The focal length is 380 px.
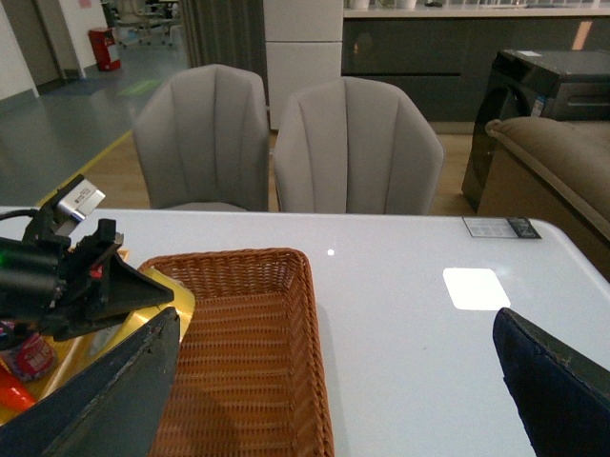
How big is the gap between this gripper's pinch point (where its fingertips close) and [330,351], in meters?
0.411

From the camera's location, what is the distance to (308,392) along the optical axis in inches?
15.49

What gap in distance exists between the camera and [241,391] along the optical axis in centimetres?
43.1

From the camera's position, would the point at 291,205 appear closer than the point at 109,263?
No

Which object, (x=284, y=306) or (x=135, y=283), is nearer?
(x=135, y=283)

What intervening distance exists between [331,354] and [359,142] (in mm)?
677

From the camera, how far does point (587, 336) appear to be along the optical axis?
0.541m

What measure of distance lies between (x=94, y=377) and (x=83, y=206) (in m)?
0.276

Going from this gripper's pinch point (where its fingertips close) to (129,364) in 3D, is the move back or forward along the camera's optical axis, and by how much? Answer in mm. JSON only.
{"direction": "back", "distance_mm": 24}

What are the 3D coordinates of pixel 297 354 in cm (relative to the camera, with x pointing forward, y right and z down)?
(45.9, -0.9, 14.7)

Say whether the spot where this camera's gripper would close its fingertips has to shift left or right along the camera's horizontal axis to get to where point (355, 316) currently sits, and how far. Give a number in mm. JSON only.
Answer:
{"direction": "right", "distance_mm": 63}

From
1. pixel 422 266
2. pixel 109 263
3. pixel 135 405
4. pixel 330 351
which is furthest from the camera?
pixel 422 266

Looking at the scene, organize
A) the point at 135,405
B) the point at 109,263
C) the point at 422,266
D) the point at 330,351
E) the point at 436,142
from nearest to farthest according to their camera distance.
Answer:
the point at 135,405 → the point at 109,263 → the point at 330,351 → the point at 422,266 → the point at 436,142

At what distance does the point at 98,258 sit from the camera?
28.5 centimetres

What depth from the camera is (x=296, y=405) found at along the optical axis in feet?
1.348

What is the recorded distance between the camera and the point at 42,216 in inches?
11.49

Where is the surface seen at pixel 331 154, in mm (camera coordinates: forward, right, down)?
(1029, 69, -212)

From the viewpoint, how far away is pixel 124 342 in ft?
0.271

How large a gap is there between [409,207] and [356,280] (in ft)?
1.646

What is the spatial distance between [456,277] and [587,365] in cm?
60.6

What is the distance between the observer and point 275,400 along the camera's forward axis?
1.392ft

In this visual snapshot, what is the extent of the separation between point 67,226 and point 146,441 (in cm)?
27.2

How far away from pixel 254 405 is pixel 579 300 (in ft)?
1.769

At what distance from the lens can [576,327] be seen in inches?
21.92

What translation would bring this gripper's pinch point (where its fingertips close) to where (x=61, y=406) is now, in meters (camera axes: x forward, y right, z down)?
(-0.036, -0.050, 0.007)

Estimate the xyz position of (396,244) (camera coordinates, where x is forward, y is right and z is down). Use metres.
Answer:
(0.719, 0.171, 0.021)
